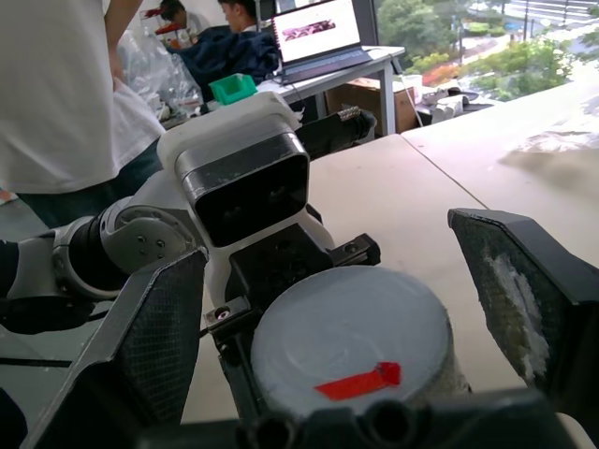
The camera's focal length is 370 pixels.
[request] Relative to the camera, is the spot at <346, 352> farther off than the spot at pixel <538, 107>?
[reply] nope
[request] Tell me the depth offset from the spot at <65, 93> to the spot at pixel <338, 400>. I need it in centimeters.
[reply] approx. -72.9 centimetres
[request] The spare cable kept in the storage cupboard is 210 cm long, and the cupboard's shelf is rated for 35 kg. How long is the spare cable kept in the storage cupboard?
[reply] The spare cable is 210 cm long.
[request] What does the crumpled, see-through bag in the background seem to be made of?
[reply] Clear plastic
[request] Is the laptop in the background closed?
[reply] No, it's open.
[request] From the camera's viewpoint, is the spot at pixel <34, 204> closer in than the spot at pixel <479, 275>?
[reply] nope
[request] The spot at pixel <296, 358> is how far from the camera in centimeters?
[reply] approx. 7.9 centimetres
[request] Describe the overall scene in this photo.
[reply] A robot arm and a pair of dark gripper jaws are seen close up around a round grey object with a red strip on it, above a pale tabletop. Behind them are people, a laptop on a desk and some clutter. A window on the right looks out on greenery and a road.
